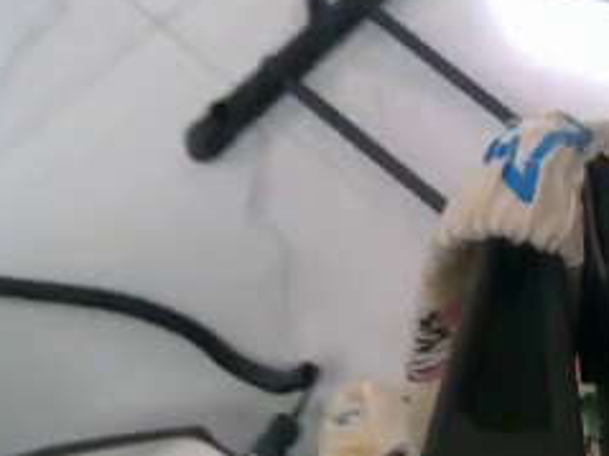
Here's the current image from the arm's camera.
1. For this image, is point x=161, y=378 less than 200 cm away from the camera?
Yes.
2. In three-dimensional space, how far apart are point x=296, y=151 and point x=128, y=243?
roughly 20.2 cm
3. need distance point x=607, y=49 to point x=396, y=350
Somewhere around 45.7 cm.
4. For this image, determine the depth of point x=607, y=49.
About 97.6 cm.
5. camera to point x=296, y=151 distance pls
Somewhere near 95.9 cm.
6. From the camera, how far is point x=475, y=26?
Depth: 99.6 cm.
